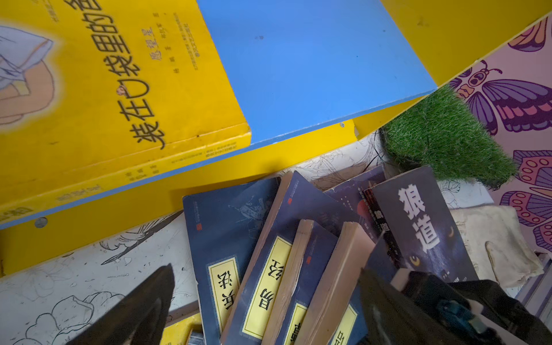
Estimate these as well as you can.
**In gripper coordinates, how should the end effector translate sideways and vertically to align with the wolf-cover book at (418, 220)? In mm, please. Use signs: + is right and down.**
[241, 119]

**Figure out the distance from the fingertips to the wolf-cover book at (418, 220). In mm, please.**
321

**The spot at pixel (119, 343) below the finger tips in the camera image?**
yes

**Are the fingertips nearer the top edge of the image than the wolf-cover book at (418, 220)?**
no

